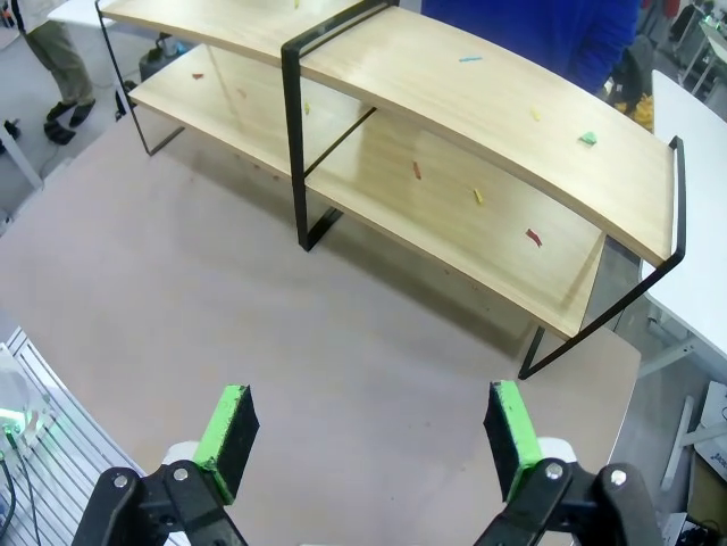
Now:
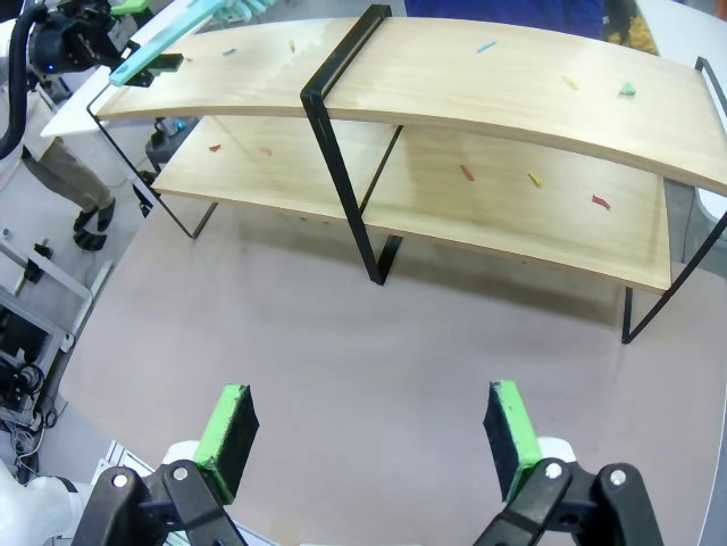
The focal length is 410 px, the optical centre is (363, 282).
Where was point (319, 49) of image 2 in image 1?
[319, 13]
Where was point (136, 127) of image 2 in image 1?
[138, 38]
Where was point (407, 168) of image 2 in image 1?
[362, 148]
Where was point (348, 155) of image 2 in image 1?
[313, 118]
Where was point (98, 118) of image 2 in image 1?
[102, 15]
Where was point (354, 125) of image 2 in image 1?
[329, 93]
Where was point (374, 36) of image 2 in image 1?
[373, 18]
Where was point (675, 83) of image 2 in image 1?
[640, 149]
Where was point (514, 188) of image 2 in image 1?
[456, 198]
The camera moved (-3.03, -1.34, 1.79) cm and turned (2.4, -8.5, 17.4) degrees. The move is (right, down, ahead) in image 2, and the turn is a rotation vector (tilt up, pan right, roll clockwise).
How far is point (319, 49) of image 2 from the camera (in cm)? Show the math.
Same point in image 1: (319, 13)
Lens distortion: too large to triangulate
Depth ≈ 42.2 cm
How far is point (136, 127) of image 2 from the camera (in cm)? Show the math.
Same point in image 1: (138, 38)
Lens distortion: too large to triangulate
Depth ≈ 260.2 cm
